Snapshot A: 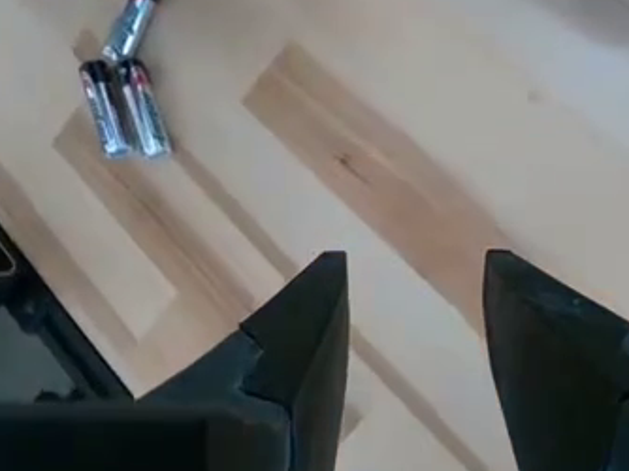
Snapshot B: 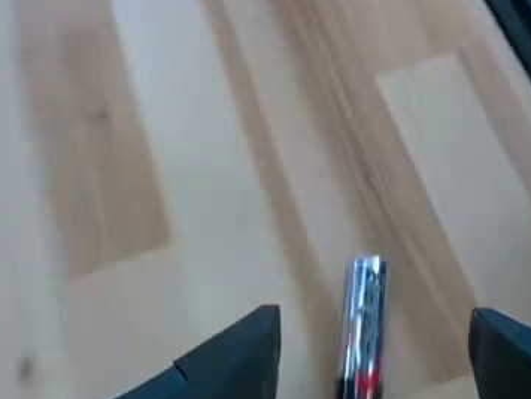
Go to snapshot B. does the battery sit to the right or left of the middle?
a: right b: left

a

